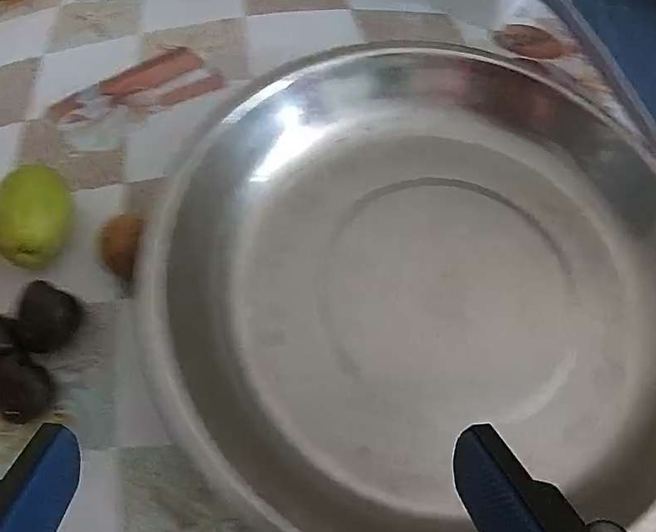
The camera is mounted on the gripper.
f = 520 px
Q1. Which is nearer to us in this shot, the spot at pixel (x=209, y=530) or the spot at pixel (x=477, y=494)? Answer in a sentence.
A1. The nearer to the camera, of the spot at pixel (x=209, y=530) and the spot at pixel (x=477, y=494), is the spot at pixel (x=477, y=494).

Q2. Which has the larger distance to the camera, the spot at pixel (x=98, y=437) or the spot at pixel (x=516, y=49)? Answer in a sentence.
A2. Of the spot at pixel (x=98, y=437) and the spot at pixel (x=516, y=49), the one with the larger depth is the spot at pixel (x=516, y=49).

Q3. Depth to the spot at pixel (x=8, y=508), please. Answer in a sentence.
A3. The photo places the spot at pixel (x=8, y=508) at a depth of 6.8cm.

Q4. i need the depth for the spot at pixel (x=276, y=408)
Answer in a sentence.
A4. The range from the camera to the spot at pixel (x=276, y=408) is 17.8cm.

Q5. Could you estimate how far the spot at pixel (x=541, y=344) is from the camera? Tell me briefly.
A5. The spot at pixel (x=541, y=344) sits 19.6cm from the camera.

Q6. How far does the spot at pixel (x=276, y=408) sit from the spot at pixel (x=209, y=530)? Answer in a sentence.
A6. The spot at pixel (x=276, y=408) lies at a distance from the spot at pixel (x=209, y=530) of about 5.1cm.

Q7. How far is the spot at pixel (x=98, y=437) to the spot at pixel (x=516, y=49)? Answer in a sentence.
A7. The spot at pixel (x=98, y=437) and the spot at pixel (x=516, y=49) are 31.4cm apart.

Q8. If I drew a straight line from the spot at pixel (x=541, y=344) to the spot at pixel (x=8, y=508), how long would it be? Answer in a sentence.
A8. A string stretched from the spot at pixel (x=541, y=344) to the spot at pixel (x=8, y=508) would measure 19.1cm.

